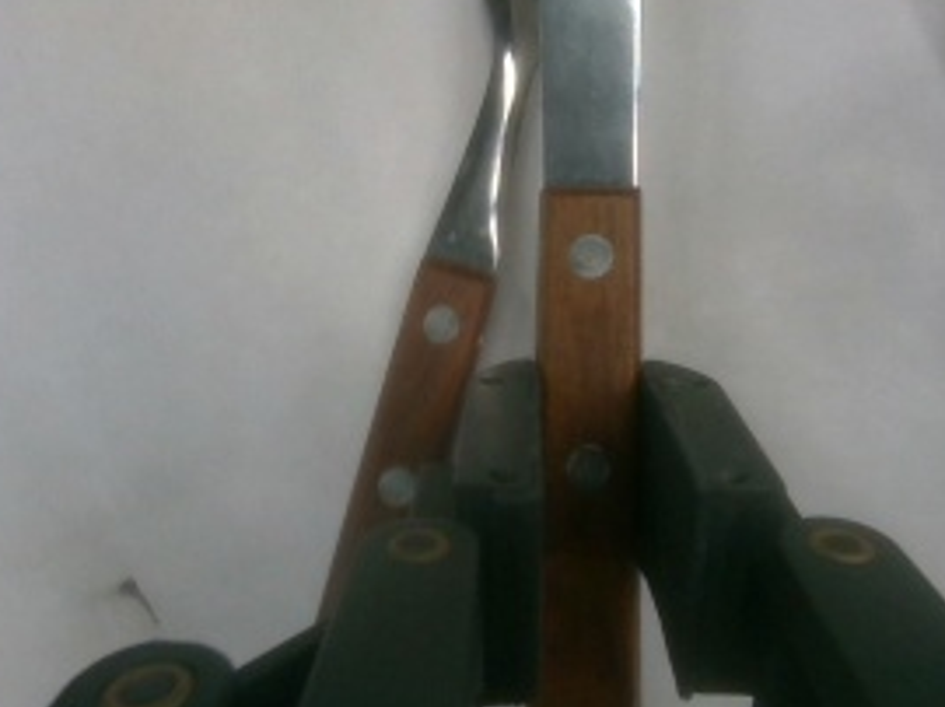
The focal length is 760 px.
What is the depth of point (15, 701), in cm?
12.8
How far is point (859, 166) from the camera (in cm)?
13.8
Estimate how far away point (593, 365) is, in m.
0.088
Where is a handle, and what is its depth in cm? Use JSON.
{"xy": [435, 348], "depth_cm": 12.5}
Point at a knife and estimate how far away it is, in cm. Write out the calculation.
Position in the image: (586, 705)
Endpoints: (540, 371), (638, 371)
Apparent size = 638 - 540 = 98 px
True size ≈ 1.1 cm
Distance from the camera = focal length * true size / apparent size = 760 * 1.1 / 98 = 8.5 cm
